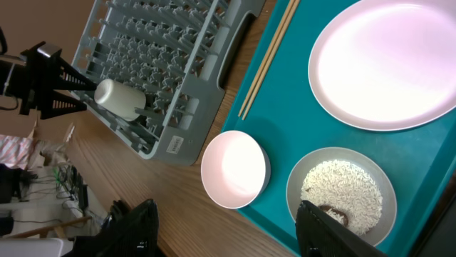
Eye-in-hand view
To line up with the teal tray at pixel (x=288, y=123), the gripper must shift right.
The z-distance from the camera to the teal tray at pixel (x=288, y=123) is 37.0 cm.
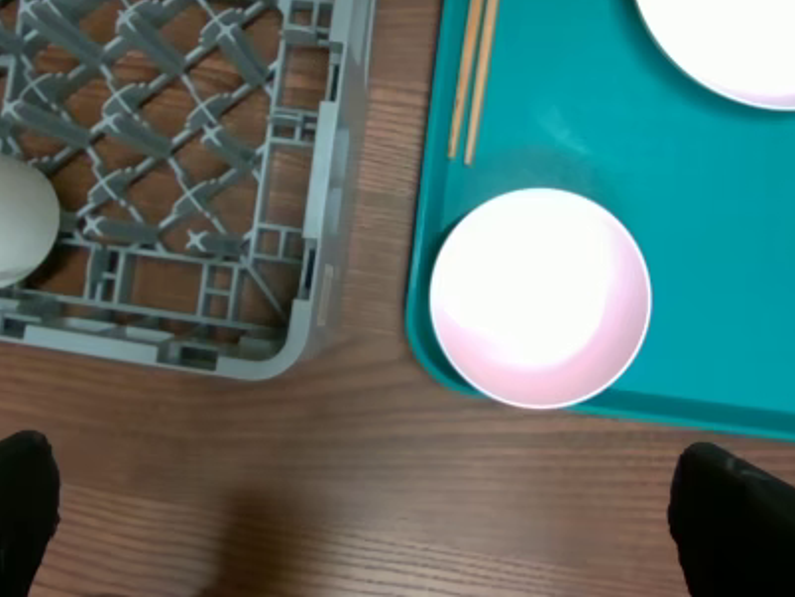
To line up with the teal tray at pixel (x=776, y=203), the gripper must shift right.
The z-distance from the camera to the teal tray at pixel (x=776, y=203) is 39.4 cm.
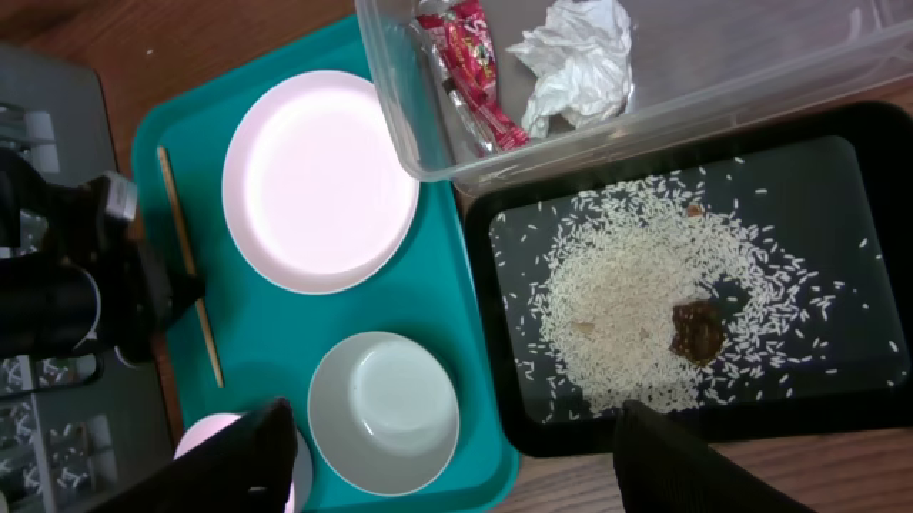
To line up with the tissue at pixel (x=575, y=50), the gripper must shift right.
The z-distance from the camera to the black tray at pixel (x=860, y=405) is 29.0 cm.
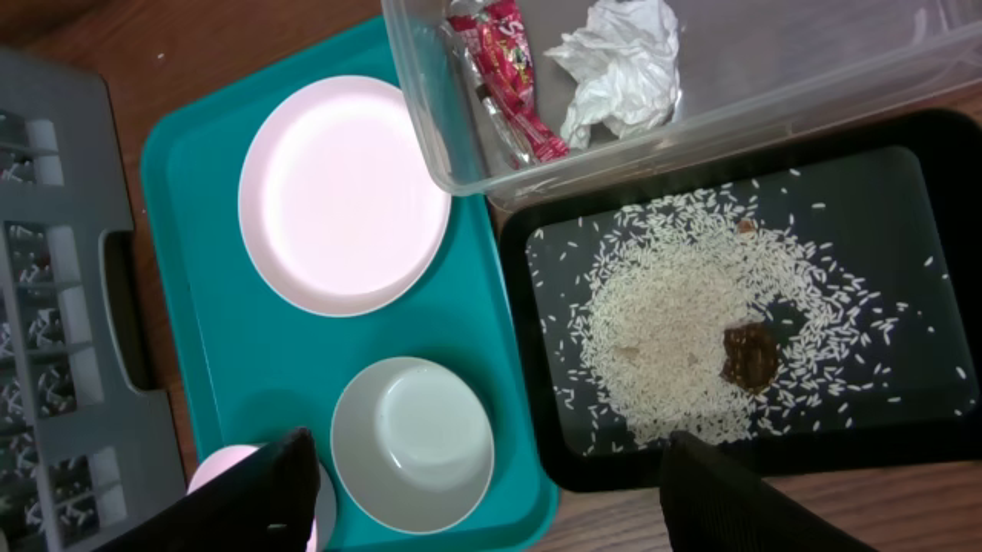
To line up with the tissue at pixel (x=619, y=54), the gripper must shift right.
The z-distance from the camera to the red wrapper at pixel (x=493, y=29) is 34.9 cm.
